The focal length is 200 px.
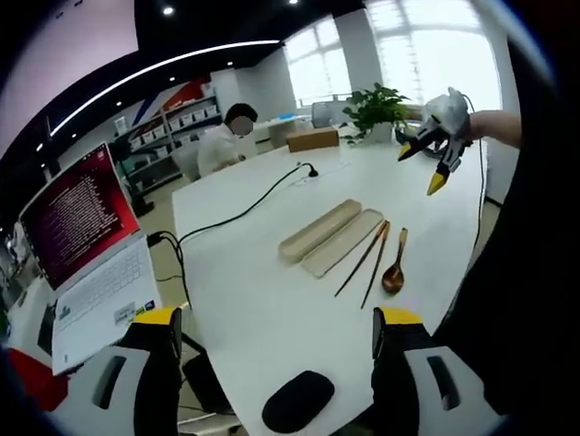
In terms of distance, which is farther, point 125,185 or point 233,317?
point 125,185

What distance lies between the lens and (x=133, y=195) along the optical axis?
315.0 cm

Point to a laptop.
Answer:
(88, 255)

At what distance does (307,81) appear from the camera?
11.119 ft

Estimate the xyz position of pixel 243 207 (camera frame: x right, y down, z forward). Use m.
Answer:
(-0.153, -0.033, 0.628)

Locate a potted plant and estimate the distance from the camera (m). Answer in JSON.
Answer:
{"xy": [377, 108], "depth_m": 0.899}

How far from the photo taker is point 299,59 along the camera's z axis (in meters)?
3.18

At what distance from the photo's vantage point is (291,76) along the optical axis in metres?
3.64

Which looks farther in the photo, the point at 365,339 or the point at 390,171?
the point at 390,171

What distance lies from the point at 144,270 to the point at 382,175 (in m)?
0.75

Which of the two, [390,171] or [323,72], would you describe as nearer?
[390,171]

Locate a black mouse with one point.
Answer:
(297, 402)

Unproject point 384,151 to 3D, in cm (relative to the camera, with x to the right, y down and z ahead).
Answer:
(47.9, -33.6, 86.5)

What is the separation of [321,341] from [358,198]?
0.41m

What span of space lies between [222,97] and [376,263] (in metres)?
5.83

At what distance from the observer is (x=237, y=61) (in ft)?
13.50

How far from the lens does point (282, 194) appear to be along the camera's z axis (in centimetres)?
65.0

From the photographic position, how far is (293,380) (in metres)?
0.18

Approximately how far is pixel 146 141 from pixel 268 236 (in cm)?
554.5

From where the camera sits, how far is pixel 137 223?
336mm
